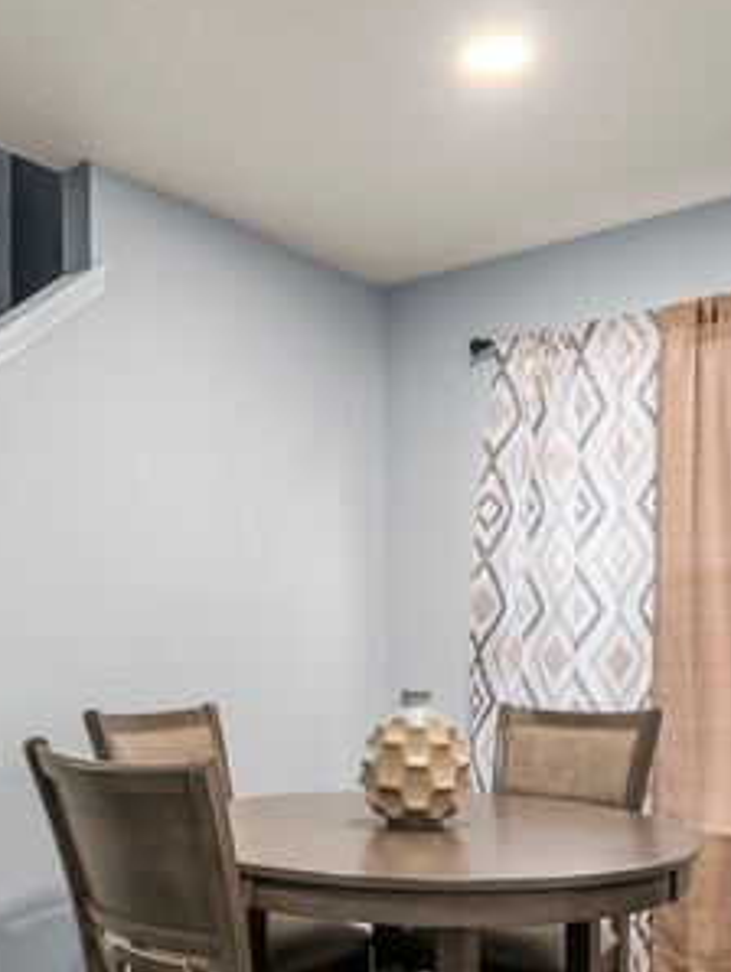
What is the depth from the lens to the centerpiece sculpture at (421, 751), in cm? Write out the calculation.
Opposite edges: (414, 690), (414, 828)
Real size across the line of sight ≈ 28.4 cm
Size in pixels = 828 - 690 = 138 px
Focal length ≈ 1110 px
Distance = focal length × real size / size in pixels = 1110 × 28.4 / 138 = 228.4 cm
